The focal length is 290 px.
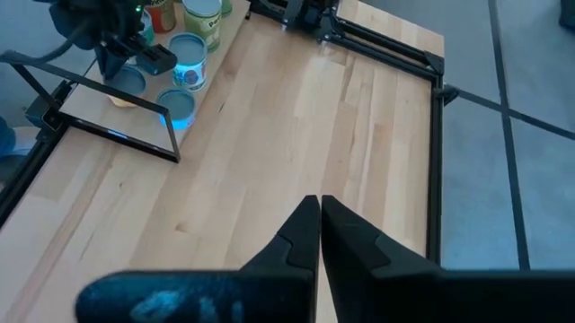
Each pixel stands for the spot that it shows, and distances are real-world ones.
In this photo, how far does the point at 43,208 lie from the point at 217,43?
415mm

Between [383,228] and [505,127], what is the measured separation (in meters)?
2.00

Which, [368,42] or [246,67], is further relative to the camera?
[368,42]

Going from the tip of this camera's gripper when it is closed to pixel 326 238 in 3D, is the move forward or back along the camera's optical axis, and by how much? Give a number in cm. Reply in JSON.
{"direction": "back", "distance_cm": 2.5}

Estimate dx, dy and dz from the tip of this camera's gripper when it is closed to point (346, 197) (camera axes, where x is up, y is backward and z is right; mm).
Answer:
(-58, -480, 108)

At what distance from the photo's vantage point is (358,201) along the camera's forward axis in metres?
0.59

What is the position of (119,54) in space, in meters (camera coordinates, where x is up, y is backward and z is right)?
(0.151, -0.414, -0.241)

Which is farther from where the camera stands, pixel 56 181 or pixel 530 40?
pixel 530 40

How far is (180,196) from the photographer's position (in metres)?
0.51

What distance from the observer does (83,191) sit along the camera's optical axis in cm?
47.7

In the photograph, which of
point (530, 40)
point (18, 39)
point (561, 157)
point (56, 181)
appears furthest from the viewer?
point (530, 40)

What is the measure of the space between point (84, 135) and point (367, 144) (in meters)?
0.55

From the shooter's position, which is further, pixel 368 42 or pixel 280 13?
pixel 368 42

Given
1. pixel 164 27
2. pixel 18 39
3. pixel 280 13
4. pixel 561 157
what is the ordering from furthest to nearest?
1. pixel 561 157
2. pixel 18 39
3. pixel 280 13
4. pixel 164 27

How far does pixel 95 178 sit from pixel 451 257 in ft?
5.50

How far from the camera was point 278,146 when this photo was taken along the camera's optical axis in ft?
1.95

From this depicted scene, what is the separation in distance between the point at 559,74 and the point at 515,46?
43.6 centimetres

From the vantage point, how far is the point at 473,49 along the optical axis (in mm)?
2267

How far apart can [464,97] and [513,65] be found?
0.70 meters

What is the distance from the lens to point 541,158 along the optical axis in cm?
200.3

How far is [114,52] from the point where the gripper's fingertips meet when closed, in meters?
0.43

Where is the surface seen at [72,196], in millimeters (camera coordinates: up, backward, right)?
(-60, -470, -350)

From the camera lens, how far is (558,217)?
6.041 feet

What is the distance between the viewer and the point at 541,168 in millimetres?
1966

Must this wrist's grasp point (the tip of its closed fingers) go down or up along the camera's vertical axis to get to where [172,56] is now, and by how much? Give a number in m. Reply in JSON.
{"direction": "up", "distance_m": 0.169}

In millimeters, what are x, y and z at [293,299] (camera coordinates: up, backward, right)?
(-17, -35, 1)

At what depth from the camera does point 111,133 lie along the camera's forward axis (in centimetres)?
48.6
